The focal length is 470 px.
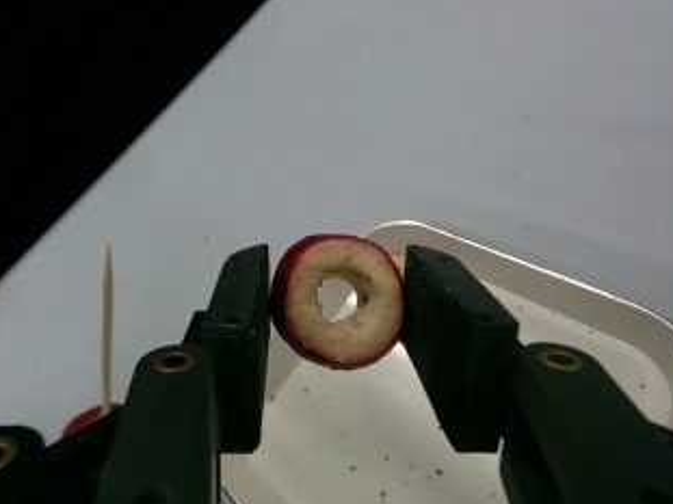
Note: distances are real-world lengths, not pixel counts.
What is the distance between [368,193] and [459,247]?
0.082 metres

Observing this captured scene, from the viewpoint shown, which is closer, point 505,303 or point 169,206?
point 505,303

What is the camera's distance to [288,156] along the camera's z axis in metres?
0.337

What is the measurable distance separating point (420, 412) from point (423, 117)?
0.181 m

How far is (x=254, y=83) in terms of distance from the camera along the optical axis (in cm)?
41.9

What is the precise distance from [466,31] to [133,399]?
335 millimetres

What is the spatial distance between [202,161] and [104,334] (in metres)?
0.159

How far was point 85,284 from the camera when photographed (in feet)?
1.187

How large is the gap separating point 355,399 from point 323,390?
0.057 feet

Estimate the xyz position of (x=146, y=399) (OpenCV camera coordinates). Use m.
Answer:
(-0.025, 0.019, 0.060)

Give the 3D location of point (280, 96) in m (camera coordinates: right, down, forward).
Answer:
(-0.047, -0.129, 0.387)

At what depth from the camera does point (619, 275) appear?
0.644 ft

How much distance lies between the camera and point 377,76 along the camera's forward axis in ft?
1.121

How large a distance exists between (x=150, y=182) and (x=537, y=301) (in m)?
0.333

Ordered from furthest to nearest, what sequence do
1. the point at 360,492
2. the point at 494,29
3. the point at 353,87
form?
the point at 353,87 → the point at 494,29 → the point at 360,492

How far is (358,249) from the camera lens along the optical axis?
8.6 cm

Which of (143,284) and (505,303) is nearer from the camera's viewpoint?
(505,303)

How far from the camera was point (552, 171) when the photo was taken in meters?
0.236

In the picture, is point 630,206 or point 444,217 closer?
point 630,206

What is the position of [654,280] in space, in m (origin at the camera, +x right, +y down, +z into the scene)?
(0.121, 0.011, 0.190)

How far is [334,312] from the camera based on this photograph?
0.242 meters

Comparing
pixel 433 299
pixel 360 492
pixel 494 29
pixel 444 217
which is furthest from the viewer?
pixel 494 29

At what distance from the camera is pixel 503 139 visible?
26.0cm
